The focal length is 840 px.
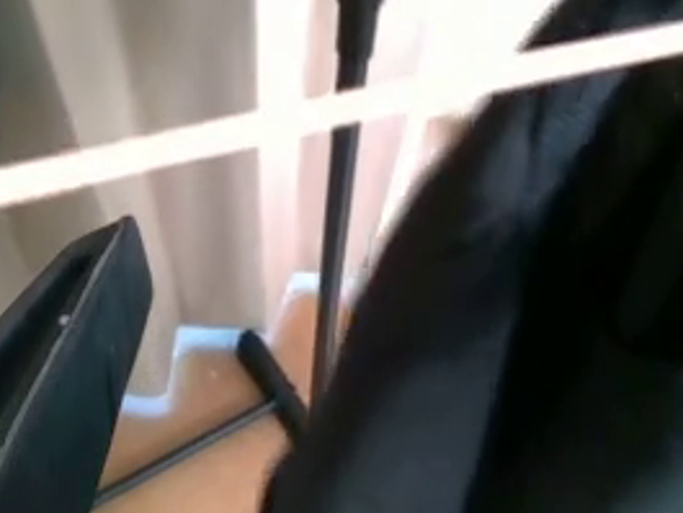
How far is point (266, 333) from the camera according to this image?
1.328 meters

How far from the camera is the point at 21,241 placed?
3.012ft

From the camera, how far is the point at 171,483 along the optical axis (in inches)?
47.33

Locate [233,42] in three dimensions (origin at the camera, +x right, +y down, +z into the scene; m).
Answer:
(-0.104, -0.211, 0.843)

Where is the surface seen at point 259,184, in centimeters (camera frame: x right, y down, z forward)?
(-9.8, -8.7, 103.8)

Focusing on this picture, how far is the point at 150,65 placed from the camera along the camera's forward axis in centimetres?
80.0

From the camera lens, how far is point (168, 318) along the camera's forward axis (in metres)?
1.184

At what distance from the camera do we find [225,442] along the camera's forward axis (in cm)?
124.3

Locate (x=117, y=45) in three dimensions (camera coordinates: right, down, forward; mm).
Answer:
(-196, -186, 760)

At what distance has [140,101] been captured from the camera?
832 millimetres

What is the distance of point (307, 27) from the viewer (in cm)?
88.1

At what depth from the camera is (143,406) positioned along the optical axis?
125.8cm
